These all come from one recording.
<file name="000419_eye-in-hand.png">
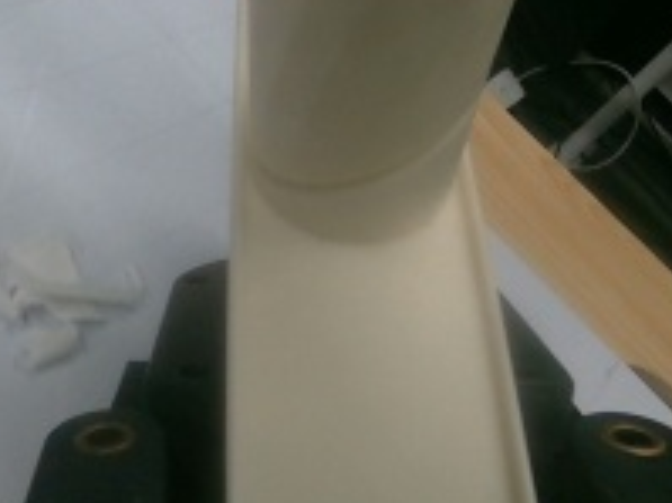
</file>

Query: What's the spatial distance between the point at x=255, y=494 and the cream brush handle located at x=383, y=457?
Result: 0.014 m
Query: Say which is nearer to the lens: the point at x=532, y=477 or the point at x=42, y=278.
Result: The point at x=532, y=477
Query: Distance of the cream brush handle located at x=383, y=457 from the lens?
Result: 0.075 m
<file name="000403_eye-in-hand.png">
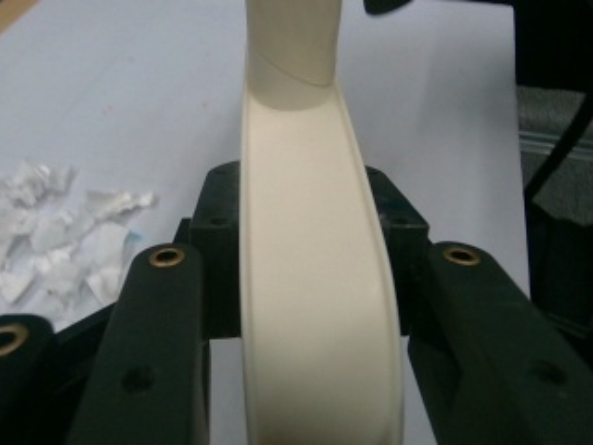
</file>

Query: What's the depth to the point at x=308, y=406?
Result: 0.066 m
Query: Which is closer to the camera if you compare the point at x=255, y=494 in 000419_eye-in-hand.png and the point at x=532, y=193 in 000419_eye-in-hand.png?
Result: The point at x=255, y=494 in 000419_eye-in-hand.png
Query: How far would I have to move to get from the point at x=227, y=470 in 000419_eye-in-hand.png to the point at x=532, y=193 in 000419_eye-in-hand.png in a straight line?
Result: 0.261 m
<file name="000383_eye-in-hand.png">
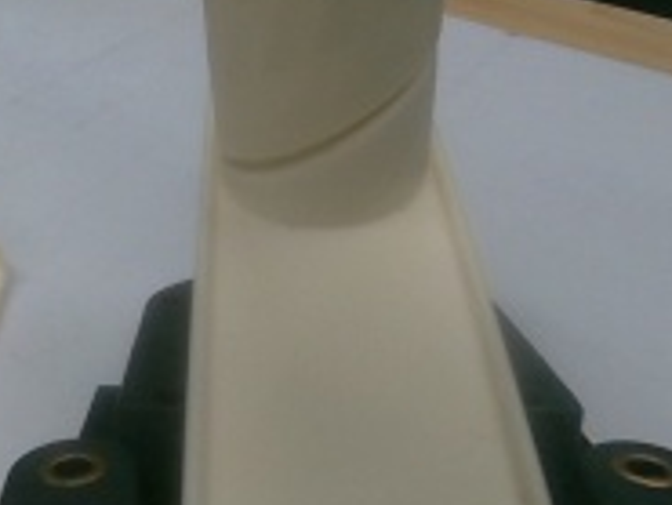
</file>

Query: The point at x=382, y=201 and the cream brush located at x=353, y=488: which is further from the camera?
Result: The point at x=382, y=201
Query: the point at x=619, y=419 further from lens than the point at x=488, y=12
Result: No
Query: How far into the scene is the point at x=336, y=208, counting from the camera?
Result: 0.108 m
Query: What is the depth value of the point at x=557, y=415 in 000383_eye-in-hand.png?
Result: 0.084 m
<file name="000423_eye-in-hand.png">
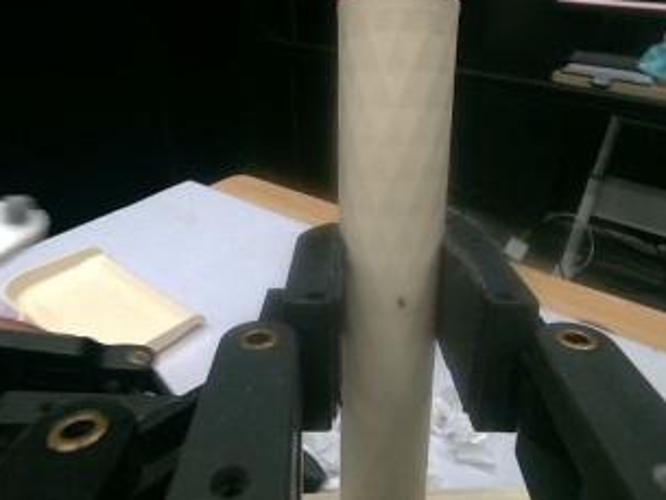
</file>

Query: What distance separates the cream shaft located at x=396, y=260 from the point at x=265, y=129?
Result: 1.556 m
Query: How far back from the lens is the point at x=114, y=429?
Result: 0.061 m
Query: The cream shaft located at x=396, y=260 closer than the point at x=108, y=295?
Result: Yes
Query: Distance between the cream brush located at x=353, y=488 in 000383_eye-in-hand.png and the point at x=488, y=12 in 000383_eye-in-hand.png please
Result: 0.339 m
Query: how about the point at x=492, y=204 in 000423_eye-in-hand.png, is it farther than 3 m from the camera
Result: No
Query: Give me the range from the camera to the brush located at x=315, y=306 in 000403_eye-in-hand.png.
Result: 0.070 m
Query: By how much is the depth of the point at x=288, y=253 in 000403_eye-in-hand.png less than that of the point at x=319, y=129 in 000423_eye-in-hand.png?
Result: 1.443 m
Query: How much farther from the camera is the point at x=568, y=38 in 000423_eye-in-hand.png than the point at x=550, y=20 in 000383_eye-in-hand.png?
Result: 0.898 m
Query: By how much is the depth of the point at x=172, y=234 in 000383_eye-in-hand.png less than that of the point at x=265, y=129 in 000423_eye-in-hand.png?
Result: 1.359 m
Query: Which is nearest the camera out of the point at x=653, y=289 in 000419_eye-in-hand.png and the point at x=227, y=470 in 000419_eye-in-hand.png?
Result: The point at x=227, y=470 in 000419_eye-in-hand.png
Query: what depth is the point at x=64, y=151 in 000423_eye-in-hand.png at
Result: 0.994 m
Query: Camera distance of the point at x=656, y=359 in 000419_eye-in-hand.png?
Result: 0.289 m
